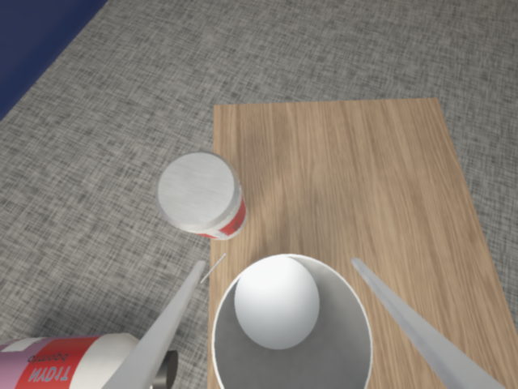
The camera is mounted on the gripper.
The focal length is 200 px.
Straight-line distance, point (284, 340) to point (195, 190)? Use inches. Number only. 8
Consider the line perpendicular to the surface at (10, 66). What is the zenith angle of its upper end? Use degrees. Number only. 90
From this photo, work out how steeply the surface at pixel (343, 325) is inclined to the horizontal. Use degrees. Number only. 90
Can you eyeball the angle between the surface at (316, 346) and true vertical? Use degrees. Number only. 1
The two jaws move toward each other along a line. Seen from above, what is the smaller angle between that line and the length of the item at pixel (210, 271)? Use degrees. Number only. 49
